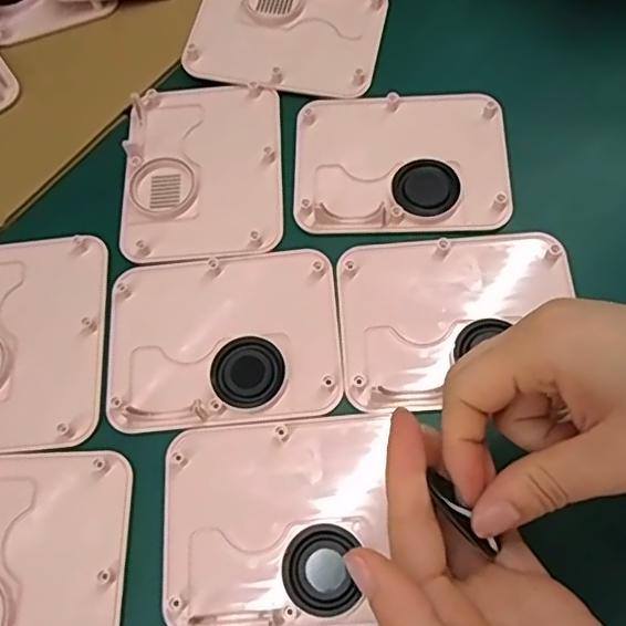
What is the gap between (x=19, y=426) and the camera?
0.34m

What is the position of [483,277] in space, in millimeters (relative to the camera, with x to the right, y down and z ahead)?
(95, -20, 351)

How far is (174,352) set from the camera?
34.8 cm

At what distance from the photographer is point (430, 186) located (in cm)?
36.8

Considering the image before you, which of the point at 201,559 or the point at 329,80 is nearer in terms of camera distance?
the point at 201,559

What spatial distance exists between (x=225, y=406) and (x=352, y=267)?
10.4 centimetres

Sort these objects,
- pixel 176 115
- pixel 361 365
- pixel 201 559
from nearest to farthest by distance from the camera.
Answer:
1. pixel 201 559
2. pixel 361 365
3. pixel 176 115

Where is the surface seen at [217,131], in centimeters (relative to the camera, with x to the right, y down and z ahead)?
(-6.1, -11.6, 40.5)

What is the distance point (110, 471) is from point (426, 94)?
293 millimetres

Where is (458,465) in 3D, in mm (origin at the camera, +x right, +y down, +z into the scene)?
(53, 55, 231)

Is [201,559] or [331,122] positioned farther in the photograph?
[331,122]

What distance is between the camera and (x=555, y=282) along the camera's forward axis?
34.3 cm

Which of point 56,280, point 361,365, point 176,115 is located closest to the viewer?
point 361,365

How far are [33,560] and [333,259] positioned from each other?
0.22 m

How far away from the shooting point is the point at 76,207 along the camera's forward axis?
0.39 m

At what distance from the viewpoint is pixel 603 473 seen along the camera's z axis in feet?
0.69

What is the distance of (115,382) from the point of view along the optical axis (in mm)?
340

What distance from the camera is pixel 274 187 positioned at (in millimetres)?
384

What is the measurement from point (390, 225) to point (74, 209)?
0.637 ft

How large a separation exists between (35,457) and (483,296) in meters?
0.25

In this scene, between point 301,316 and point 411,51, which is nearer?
point 301,316

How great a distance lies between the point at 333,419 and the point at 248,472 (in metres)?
0.05

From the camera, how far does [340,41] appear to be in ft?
1.40
